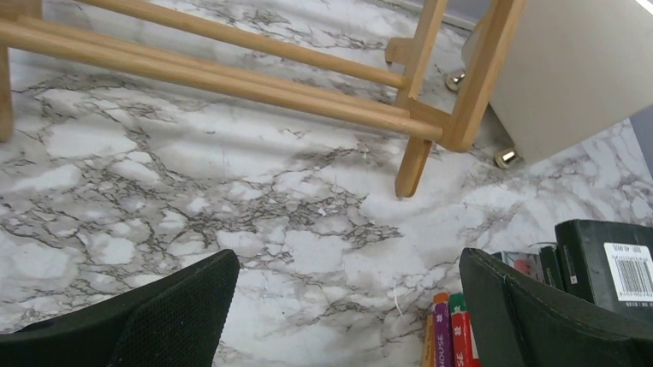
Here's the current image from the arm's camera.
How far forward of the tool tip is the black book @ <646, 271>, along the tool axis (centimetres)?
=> Roughly 2.2 cm.
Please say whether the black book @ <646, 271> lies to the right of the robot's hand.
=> yes
